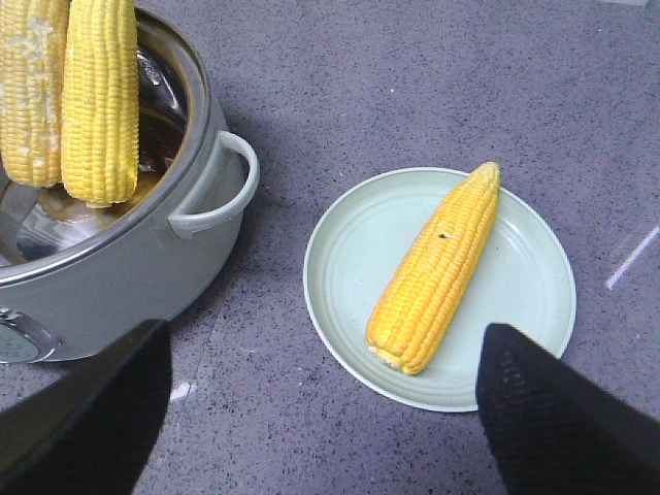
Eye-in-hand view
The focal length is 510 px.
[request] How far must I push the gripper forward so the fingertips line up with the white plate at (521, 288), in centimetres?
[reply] 24.5 cm
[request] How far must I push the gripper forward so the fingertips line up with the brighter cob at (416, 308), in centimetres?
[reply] 19.6 cm
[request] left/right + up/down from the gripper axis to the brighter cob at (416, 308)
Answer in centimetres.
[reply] right: 5.8 cm; down: 9.9 cm
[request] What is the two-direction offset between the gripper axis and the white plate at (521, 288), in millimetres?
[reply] right: 145 mm; down: 110 mm
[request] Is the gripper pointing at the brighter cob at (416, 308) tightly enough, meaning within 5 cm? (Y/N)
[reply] N
